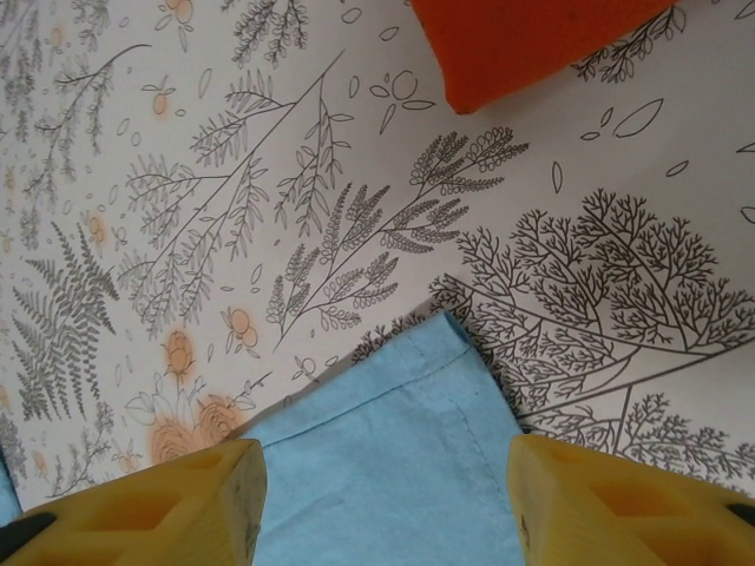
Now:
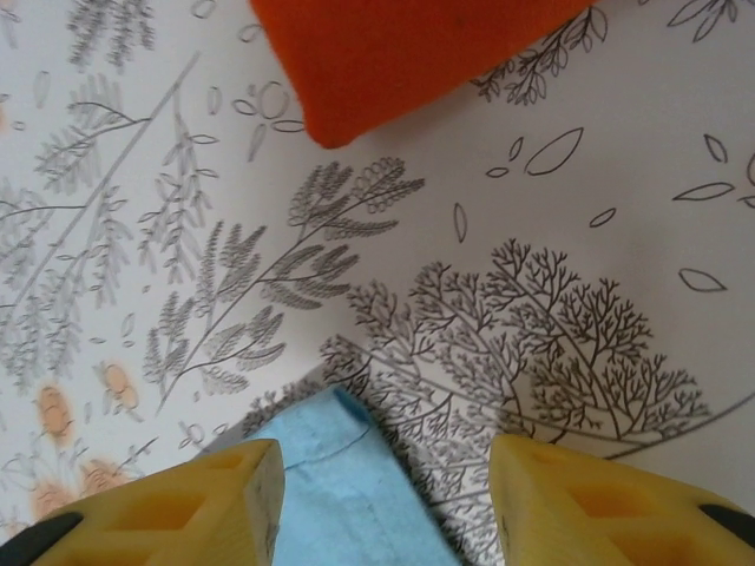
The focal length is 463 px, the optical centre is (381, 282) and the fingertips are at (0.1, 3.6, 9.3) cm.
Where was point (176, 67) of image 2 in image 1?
[323, 62]
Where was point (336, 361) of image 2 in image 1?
[442, 295]
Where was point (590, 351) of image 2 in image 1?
[663, 278]
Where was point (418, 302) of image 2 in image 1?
[517, 243]
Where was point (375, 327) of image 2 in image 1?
[479, 265]
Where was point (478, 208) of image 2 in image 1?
[572, 164]
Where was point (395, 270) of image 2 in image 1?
[499, 217]
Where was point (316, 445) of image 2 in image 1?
[423, 364]
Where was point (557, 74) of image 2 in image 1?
[643, 58]
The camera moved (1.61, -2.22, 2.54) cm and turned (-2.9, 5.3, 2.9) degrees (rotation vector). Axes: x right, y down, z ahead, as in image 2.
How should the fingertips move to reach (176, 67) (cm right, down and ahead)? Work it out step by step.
Same point in image 1: (323, 62)
Lens distortion: small
Without the rotation = (323, 62) rotated by (2.9, -5.3, -2.9) degrees = (265, 33)
Parallax in x = 265 − 176 = 89 px
Pixels from centre = 265 − 381 = -116 px
Depth = (focal length × move right − pixels from centre × move ahead) ÷ parallax = (463 × 1.61 − (-116) × 2.54) ÷ 89 = (745.43 − (-294.64)) ÷ 89 = 1040.07 ÷ 89 = 11.7 cm
Right of the camera = (x − centre x) × depth ÷ focal length = (176 − 381) × 11.7 ÷ 463 = -5.2 cm
Down from the camera = (y − centre y) × depth ÷ focal length = (67 − 282) × 11.7 ÷ 463 = -5.4 cm
From the fingertips = (right, down, depth) − fingertips = (-5.2, -5.4, 11.7) − (0.1, 3.6, 9.3) = (-5.3, -9.0, 2.4) cm
Is that point where the fingertips would close? no
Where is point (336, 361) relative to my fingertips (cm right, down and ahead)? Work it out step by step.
Same point in image 1: (442, 295)
Lens distortion: small
Without the rotation = (442, 295) rotated by (2.9, -5.3, -2.9) degrees = (399, 270)
Parallax in y = 270 − 361 = -91 px
Pixels from centre = 270 − 282 = -12 px
Depth = (focal length × move down − pixels from centre × move ahead) ÷ parallax = (463 × (-2.22) − (-12) × 2.54) ÷ (-91) = (-1027.86 − (-30.48)) ÷ (-91) = -997.38 ÷ (-91) = 11.0 cm
Right of the camera = (x − centre x) × depth ÷ focal length = (336 − 381) × 11.0 ÷ 463 = -1.1 cm
Down from the camera = (y − centre y) × depth ÷ focal length = (361 − 282) × 11.0 ÷ 463 = 1.9 cm
From the fingertips = (right, down, depth) − fingertips = (-1.1, 1.9, 11.0) − (0.1, 3.6, 9.3) = (-1.2, -1.7, 1.7) cm
Is that point where the fingertips would close? no
